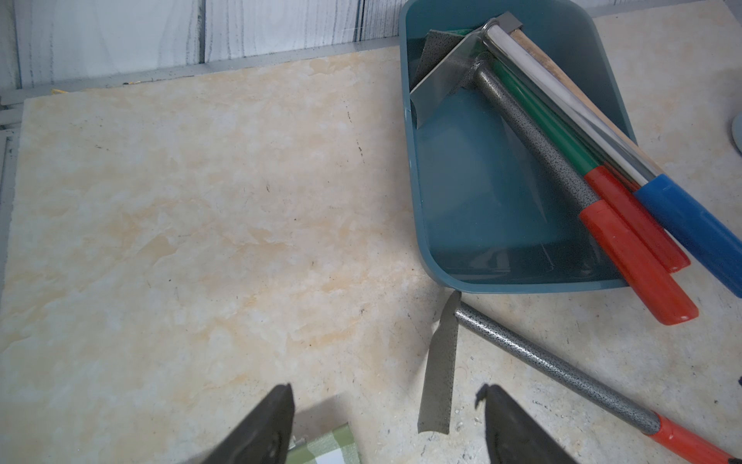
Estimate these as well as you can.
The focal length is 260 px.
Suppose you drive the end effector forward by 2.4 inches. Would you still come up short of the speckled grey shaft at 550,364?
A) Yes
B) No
A
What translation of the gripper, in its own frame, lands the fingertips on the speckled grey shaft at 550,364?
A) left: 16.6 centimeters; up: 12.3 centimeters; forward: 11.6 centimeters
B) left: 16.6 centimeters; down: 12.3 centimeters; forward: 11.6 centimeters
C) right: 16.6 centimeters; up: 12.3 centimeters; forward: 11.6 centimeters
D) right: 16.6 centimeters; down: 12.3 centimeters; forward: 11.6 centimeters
D
